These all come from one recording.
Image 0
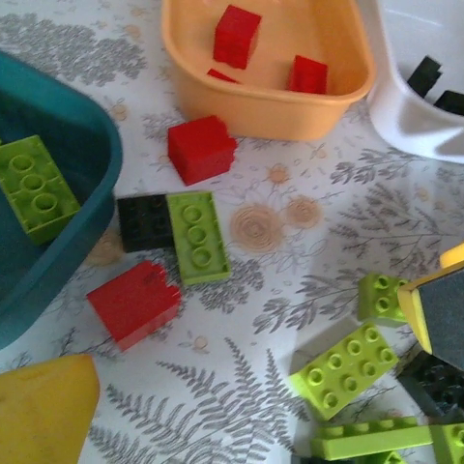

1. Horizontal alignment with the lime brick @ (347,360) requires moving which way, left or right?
right
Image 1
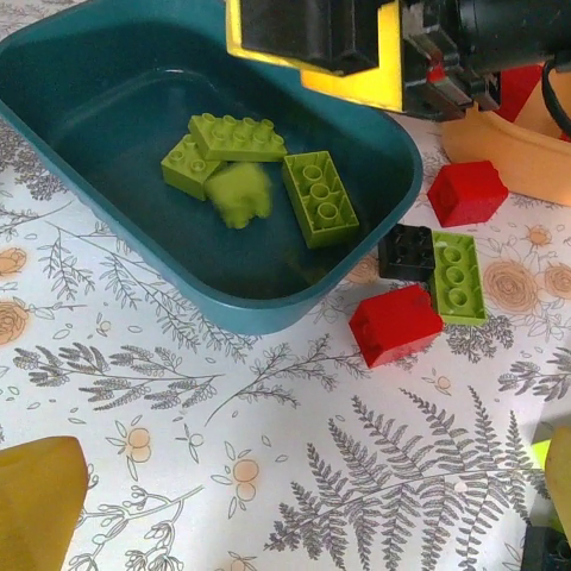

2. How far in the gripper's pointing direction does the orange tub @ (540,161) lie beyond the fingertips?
250 mm
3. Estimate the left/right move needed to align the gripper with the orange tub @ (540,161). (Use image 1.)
157 mm to the right
